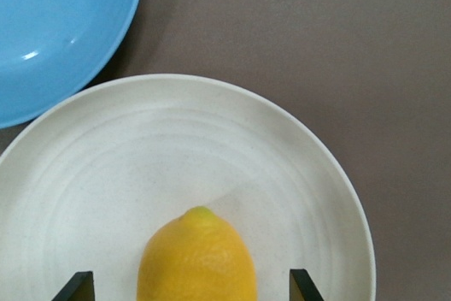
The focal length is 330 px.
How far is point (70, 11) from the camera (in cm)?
19.2
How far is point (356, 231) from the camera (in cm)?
17.9
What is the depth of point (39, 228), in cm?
19.3
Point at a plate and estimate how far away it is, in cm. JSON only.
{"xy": [152, 154], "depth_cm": 19.4}
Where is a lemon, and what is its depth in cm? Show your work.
Position in the image: (196, 283)
Edges: (137, 283), (256, 283)
Size in pixels = 256 − 137 = 119 px
True size ≈ 6.4 cm
Distance from the camera = focal length × true size / size in pixels = 330 × 6.4 / 119 = 17.7 cm
